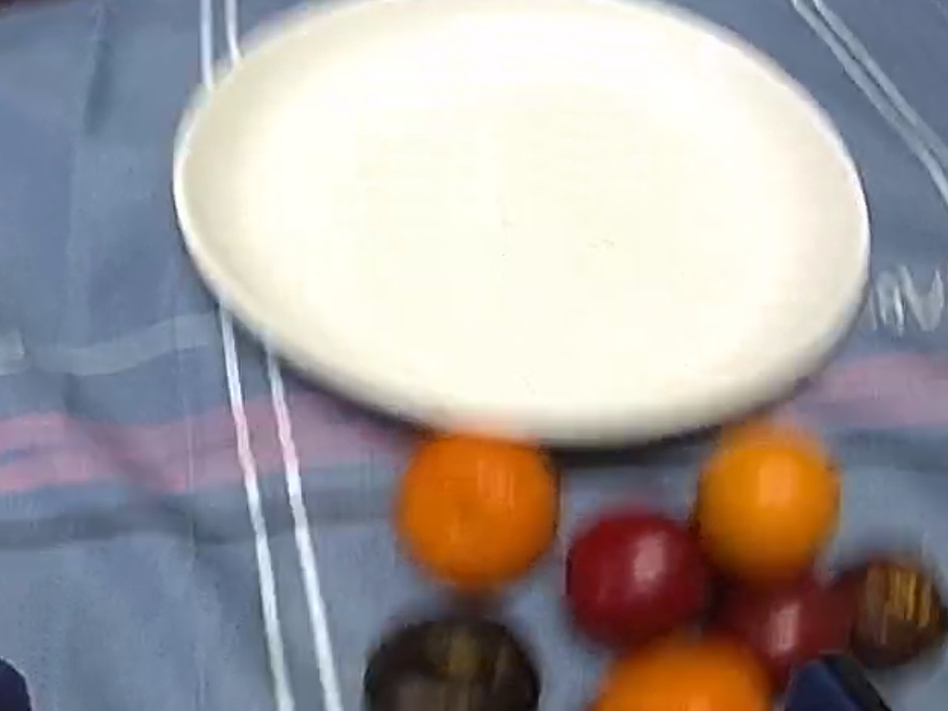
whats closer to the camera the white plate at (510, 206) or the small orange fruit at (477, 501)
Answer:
the small orange fruit
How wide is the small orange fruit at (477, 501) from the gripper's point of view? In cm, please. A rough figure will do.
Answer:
4 cm
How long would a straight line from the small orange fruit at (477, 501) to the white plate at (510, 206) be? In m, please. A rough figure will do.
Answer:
0.15 m
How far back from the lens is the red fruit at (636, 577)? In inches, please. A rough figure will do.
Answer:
9 in
